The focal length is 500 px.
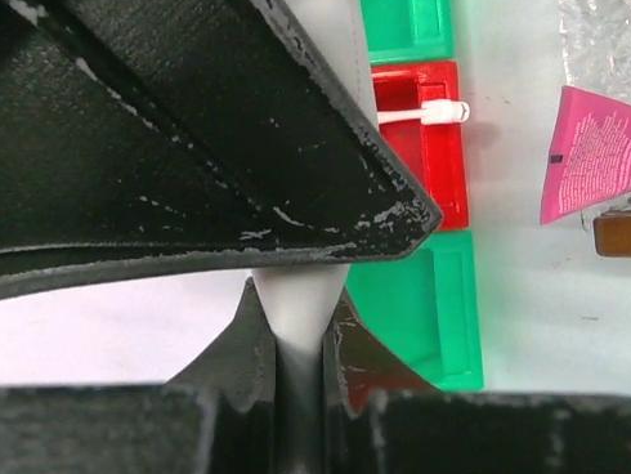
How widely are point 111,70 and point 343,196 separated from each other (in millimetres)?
44

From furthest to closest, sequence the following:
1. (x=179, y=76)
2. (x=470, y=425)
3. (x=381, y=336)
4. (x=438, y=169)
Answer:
1. (x=381, y=336)
2. (x=438, y=169)
3. (x=179, y=76)
4. (x=470, y=425)

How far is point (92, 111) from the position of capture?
73mm

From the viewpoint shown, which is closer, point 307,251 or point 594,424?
point 594,424

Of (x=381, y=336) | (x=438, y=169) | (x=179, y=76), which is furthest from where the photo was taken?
(x=381, y=336)

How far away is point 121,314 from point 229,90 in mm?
575

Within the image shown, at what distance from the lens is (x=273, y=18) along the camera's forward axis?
7.1 cm

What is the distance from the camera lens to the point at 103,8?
0.065 m

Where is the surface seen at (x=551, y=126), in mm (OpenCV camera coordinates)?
(157, -73, 331)

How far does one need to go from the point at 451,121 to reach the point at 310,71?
272mm

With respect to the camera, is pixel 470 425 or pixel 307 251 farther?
pixel 307 251

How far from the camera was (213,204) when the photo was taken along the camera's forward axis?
8.5 centimetres

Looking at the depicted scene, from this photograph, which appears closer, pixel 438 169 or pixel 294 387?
pixel 294 387

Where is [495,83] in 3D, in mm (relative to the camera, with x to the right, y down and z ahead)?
(130, -111, 359)

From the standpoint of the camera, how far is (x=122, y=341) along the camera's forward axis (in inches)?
23.62

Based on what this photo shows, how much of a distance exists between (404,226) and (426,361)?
345 mm

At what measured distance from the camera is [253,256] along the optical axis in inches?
3.47

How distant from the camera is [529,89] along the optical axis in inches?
13.35

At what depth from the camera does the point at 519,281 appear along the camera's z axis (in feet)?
1.211

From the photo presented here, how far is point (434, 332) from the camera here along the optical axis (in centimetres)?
43.8

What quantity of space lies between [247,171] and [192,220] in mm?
13

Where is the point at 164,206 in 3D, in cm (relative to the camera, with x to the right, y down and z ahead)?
(-2.5, -0.5, 8.3)
